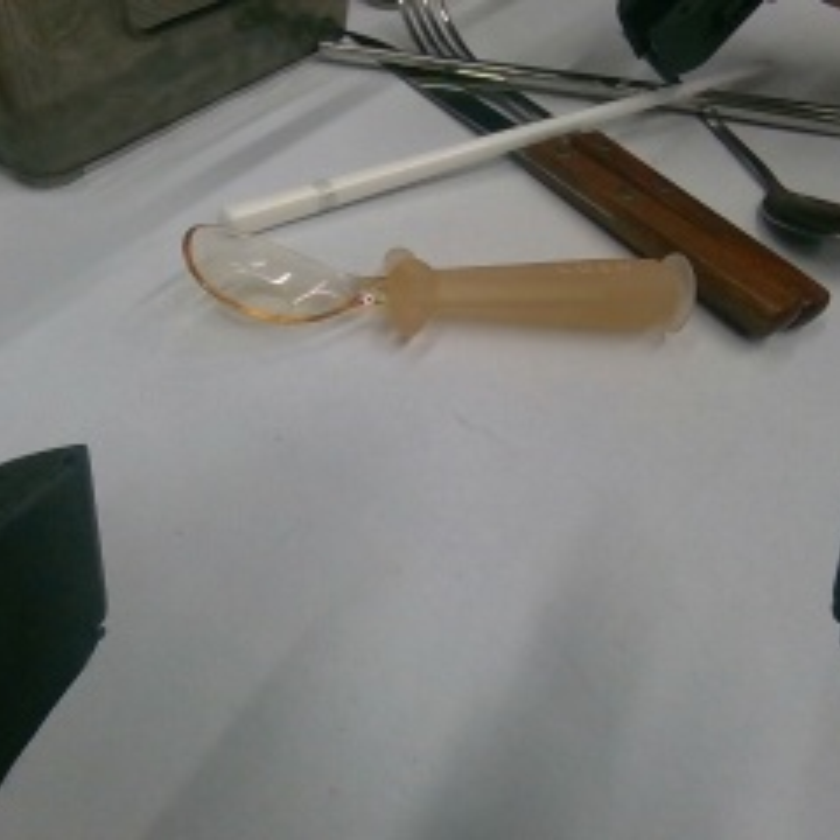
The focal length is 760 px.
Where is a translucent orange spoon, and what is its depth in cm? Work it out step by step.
Pixel: (446, 292)
Endpoints: (195, 273), (691, 307)
Span in pixels = √((691 − 195)² + (307 − 273)²) = 497 px
Real span ≈ 12.7 cm
Depth = focal length × real span / span in pixels = 760 × 12.7 / 497 = 19.4 cm
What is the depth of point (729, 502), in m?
0.17
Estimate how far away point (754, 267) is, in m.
0.21
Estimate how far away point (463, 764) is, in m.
0.12
